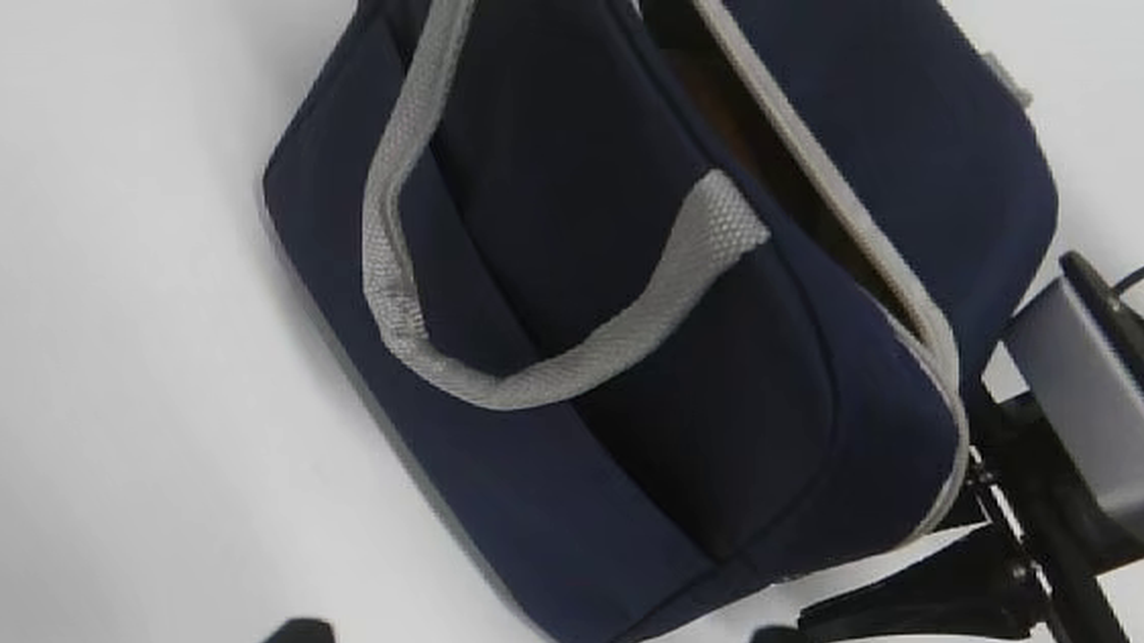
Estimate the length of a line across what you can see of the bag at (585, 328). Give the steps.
Real size ≈ 24.5 cm
Endpoints: (332, 328), (1002, 328)
Size in pixels = 1002 - 332 = 670 px
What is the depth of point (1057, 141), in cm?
56.7
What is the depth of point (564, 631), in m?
0.384
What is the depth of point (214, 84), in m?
0.466
